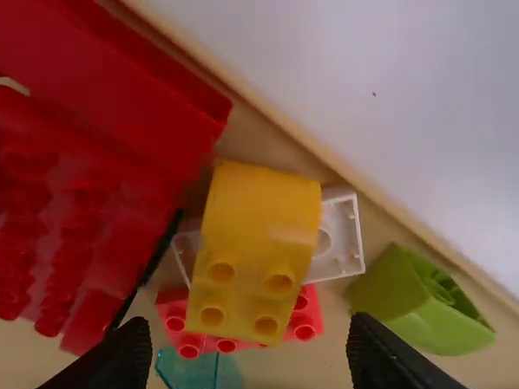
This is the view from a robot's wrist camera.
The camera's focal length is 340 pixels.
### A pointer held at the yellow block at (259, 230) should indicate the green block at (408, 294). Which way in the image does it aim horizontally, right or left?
Right

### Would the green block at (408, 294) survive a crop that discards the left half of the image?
Yes

